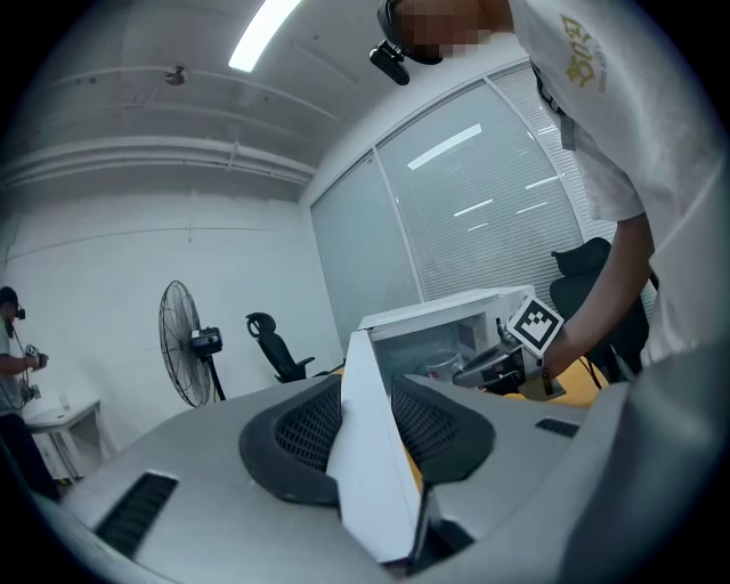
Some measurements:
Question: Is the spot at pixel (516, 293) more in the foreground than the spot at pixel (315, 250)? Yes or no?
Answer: yes

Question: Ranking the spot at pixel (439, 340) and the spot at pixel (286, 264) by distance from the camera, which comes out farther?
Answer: spot at pixel (286, 264)

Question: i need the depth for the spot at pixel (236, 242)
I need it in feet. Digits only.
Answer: 5.0

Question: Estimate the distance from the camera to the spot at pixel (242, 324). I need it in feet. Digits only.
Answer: 4.6

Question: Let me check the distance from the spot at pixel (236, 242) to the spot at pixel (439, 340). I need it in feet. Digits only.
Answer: 6.5

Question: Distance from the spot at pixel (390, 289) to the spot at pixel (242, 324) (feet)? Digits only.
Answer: 4.6

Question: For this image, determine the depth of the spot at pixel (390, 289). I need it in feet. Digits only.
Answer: 4.5

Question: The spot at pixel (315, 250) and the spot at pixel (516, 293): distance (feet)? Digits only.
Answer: 6.4

